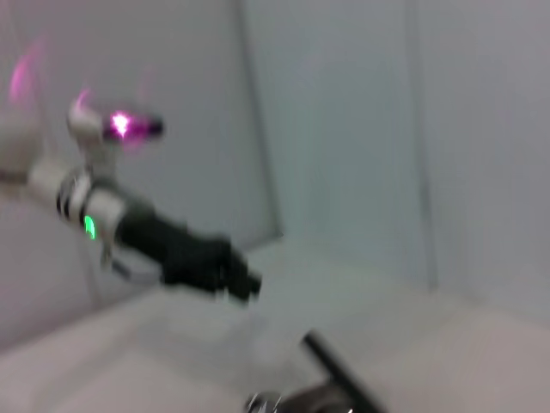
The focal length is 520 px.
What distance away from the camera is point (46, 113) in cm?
84.8

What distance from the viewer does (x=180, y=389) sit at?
0.690 metres

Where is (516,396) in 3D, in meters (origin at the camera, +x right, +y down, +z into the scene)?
(0.253, 0.201, 0.563)

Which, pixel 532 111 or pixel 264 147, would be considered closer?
pixel 532 111

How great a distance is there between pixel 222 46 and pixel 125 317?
0.540 metres

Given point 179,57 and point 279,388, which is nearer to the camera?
point 279,388

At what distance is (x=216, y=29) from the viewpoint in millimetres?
993

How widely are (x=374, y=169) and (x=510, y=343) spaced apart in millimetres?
326

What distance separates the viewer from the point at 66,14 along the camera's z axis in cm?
84.0

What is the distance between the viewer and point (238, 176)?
1.070m

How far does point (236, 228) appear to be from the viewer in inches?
42.75

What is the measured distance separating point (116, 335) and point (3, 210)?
0.892 ft

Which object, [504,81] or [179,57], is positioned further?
[179,57]

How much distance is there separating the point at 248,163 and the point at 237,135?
0.062 meters

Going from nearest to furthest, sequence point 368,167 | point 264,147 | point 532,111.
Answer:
point 532,111, point 368,167, point 264,147

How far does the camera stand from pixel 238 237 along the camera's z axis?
109.3cm

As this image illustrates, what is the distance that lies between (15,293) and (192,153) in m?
0.390

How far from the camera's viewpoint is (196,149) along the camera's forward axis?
100.8 cm

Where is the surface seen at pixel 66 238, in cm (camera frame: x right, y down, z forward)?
(-37.0, 5.2, 90.5)

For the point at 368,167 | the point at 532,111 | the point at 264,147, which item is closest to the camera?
the point at 532,111

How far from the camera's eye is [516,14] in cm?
58.3

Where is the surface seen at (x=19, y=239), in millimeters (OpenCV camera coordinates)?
(-428, 50, 861)

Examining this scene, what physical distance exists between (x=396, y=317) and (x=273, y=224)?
43.7cm
